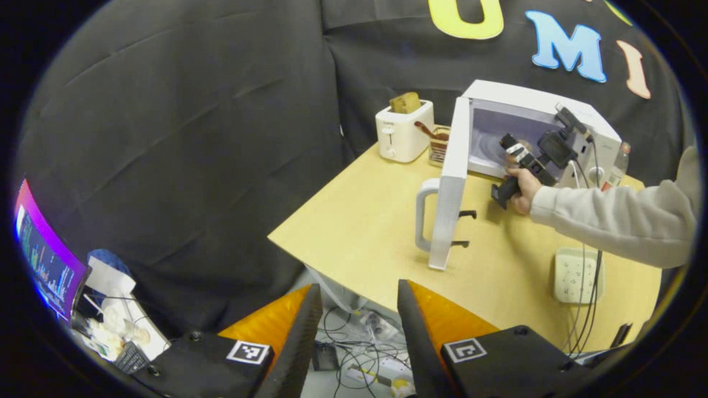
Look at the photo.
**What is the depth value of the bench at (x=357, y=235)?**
It's about 591 millimetres away.

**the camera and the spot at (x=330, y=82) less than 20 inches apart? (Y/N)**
N.

